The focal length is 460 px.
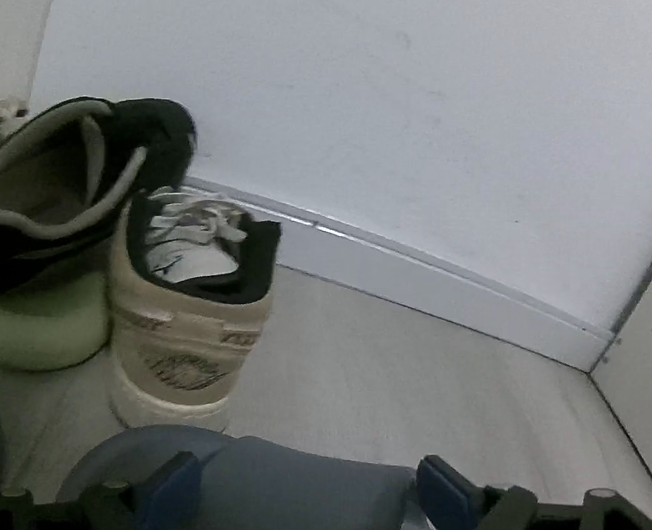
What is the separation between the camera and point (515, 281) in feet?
1.61

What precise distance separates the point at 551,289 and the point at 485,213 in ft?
0.43

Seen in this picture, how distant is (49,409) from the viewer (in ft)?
0.69

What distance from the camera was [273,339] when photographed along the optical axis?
34.8 cm

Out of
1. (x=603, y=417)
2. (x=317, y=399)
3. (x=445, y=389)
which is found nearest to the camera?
(x=317, y=399)

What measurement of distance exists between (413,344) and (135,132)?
298 mm

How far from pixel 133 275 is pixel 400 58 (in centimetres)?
31.4

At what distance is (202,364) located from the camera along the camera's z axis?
207 mm

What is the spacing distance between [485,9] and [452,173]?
0.561 ft

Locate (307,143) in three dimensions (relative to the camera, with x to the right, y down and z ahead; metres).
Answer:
(-0.016, -0.115, 0.427)

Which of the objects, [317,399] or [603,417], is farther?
[603,417]

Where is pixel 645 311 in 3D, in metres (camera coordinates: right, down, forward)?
(0.391, 0.037, 0.473)

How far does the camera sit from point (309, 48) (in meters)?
0.39

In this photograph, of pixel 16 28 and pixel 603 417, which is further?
pixel 603 417

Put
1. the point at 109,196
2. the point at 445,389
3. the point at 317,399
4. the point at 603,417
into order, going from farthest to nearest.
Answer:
the point at 603,417, the point at 445,389, the point at 317,399, the point at 109,196

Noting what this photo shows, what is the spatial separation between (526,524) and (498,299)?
17.55 inches

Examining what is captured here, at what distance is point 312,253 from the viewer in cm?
45.8

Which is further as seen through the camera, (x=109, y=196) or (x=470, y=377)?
(x=470, y=377)

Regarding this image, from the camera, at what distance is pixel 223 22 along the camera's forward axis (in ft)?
1.24

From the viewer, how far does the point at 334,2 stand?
1.228 feet

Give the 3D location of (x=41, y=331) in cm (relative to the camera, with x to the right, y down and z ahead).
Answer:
(-16.0, 3.1, 22.6)

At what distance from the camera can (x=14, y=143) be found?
208 millimetres

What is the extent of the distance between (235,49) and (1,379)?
1.074 feet
